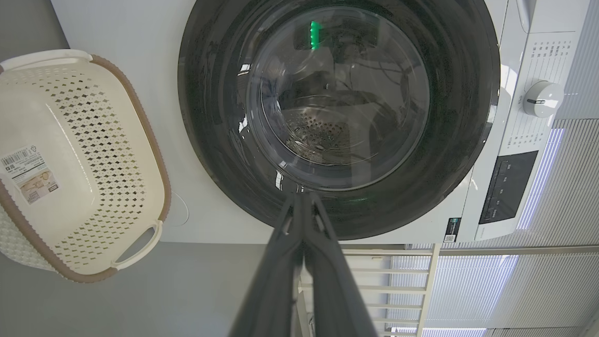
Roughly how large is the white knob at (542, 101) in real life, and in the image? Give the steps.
Actual size ≈ 5.4 cm
Edge pixels: (538, 117), (548, 81)
Size in pixels = √((548 - 538)² + (117 - 81)²) = 37 px
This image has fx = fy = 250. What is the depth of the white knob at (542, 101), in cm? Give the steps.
Depth = focal length × actual size / size in pixels = 250 × 5.4 / 37 = 36.5 cm
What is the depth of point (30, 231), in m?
0.25
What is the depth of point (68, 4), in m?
0.38
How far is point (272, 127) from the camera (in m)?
0.46
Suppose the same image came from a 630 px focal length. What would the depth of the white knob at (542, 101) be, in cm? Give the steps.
Depth = focal length × actual size / size in pixels = 630 × 5.4 / 37 = 91.9 cm
